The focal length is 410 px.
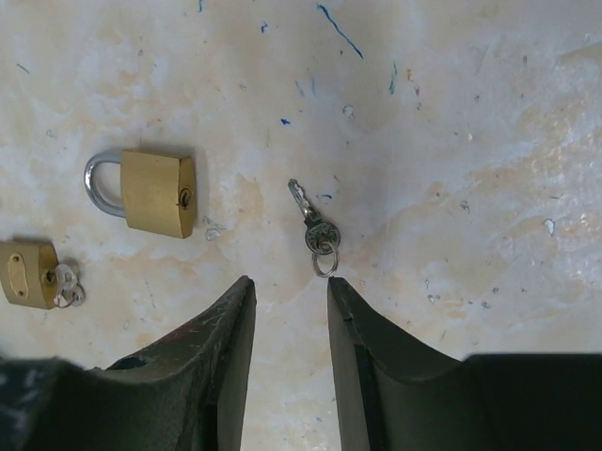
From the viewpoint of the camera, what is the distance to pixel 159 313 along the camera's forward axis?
21.8 cm

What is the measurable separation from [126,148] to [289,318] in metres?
0.110

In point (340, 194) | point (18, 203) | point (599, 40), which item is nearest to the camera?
point (599, 40)

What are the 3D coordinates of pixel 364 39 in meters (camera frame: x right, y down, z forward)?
(0.023, -0.066, 0.145)

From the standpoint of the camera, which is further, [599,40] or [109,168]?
[109,168]

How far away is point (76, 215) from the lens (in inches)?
8.38

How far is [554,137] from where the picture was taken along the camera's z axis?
5.39 inches

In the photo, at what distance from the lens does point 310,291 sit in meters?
0.185

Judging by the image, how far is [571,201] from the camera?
142 mm

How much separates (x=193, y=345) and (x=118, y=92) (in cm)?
14.2

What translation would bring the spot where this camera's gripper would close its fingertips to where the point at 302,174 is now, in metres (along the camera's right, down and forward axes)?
(0.003, -0.043, 0.020)

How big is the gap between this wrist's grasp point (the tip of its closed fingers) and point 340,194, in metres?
0.043

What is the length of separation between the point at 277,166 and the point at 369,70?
0.052 meters

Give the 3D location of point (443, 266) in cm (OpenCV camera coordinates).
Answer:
(5.7, 1.6, 16.3)

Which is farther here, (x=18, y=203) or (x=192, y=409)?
(x=18, y=203)

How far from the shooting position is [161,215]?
18.1 cm

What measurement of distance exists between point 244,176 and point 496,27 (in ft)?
0.355

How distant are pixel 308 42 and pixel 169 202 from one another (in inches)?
3.43

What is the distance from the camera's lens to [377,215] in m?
0.165

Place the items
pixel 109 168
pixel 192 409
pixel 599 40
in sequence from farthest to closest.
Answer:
pixel 109 168 > pixel 599 40 > pixel 192 409

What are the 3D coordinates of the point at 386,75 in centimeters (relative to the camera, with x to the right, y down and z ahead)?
(3.1, -5.4, 14.7)

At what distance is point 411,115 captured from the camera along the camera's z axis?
14.9 cm

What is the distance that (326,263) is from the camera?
0.178m

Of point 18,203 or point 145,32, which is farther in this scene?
point 18,203

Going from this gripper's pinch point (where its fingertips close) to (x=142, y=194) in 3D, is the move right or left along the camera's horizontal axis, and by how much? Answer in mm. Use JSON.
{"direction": "left", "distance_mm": 67}

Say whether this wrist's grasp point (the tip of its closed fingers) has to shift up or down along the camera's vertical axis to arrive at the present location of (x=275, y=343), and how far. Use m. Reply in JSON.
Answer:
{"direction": "down", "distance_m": 0.037}
